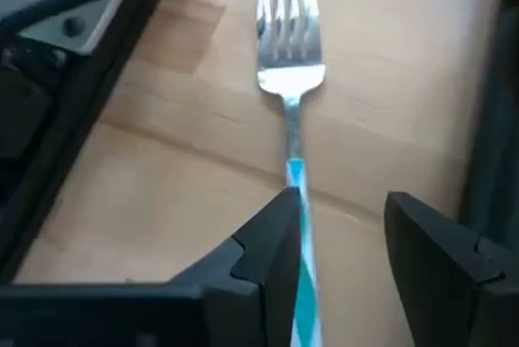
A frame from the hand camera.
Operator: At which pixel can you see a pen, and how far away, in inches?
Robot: There isn't a pen in this view.
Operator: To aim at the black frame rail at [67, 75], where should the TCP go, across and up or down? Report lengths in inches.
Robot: Left: 4.4 inches, up: 1.0 inches
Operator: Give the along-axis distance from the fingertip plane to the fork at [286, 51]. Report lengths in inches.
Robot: 3.1 inches
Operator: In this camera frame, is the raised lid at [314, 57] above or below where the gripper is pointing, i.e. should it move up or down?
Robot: This photo doesn't show any raised lid.
